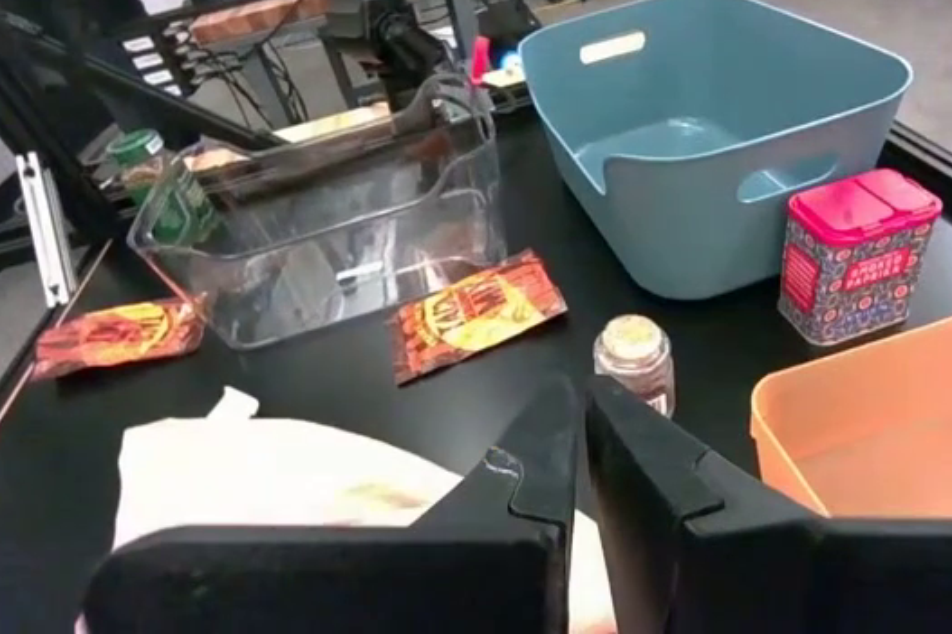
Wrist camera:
Which is nearer the fingertip pads, the small packet located at [506, 298] or the pinkish-topped jar? The pinkish-topped jar
